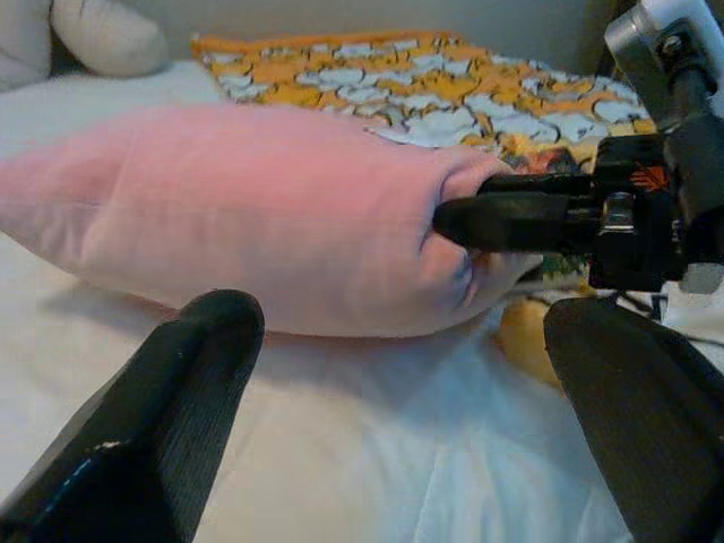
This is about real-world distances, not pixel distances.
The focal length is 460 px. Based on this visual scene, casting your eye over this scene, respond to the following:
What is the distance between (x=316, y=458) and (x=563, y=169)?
431mm

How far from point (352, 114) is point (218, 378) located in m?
0.790

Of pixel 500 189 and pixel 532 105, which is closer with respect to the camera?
pixel 500 189

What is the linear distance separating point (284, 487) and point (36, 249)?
0.236 meters

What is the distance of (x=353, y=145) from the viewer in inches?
10.16

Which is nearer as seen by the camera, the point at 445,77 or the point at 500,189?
the point at 500,189

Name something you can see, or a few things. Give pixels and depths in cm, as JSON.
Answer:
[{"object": "pillow", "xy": [259, 214], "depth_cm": 25.1}]

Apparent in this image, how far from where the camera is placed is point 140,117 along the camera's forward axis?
0.313 m

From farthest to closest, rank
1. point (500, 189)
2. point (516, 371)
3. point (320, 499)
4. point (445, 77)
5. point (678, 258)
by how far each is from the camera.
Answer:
point (445, 77) > point (516, 371) > point (320, 499) > point (500, 189) > point (678, 258)

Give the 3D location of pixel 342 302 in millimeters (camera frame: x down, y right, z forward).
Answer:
(17, -15, 252)

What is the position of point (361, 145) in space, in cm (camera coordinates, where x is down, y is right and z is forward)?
(-7.1, -0.4, 25.7)

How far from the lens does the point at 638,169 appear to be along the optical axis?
17.4 centimetres

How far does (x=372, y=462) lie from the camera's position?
303 millimetres

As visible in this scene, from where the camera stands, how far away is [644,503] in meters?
0.071

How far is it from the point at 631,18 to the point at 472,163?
3.39 inches

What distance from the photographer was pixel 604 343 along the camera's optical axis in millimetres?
82

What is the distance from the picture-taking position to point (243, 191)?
0.838 feet

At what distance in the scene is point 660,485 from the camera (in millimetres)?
67
